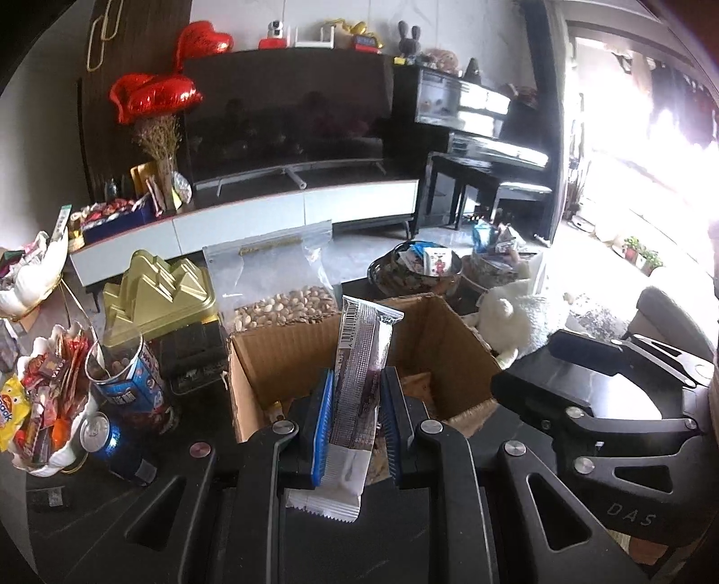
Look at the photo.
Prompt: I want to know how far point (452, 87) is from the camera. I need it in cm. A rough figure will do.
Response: 125 cm.

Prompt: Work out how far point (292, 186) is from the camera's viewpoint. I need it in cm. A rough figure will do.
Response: 125 cm.

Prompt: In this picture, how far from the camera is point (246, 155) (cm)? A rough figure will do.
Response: 124 cm.

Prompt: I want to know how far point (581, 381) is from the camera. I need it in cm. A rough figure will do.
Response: 38 cm.

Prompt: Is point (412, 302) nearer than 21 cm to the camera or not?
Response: No.

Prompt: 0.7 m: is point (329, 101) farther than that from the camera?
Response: Yes.

